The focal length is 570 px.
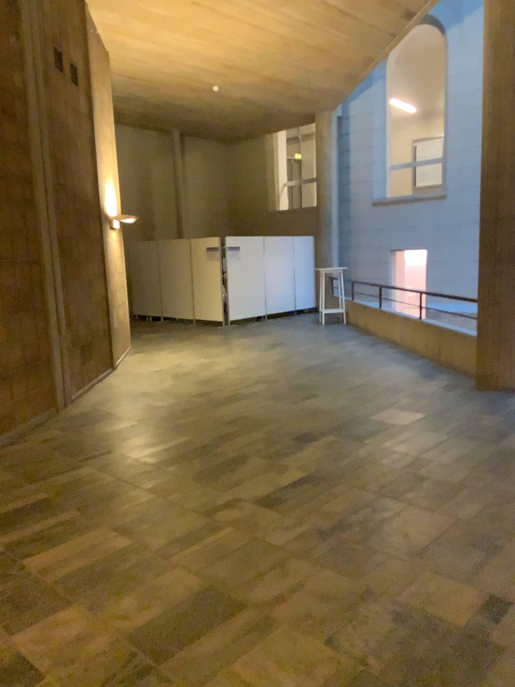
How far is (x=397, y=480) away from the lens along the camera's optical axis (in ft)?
12.3

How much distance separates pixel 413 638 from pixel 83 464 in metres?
2.78

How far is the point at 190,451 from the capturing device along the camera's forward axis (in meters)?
4.50

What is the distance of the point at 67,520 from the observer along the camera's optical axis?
11.0 ft

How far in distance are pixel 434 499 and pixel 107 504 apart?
6.63 ft

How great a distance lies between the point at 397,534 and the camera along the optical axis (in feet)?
10.0

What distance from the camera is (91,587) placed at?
266 cm

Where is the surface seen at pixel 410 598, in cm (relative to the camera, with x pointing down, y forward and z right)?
(116, 250, 68)

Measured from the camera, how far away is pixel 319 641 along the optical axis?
7.38 ft

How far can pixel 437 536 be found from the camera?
3.01 m

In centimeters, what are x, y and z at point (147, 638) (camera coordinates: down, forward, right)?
(122, 230, -44)

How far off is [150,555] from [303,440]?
1986 mm

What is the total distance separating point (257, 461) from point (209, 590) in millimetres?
1650

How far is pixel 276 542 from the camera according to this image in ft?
9.92

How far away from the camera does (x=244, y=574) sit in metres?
2.73

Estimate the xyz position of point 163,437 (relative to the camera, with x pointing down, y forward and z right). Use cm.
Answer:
(87, 484, -79)
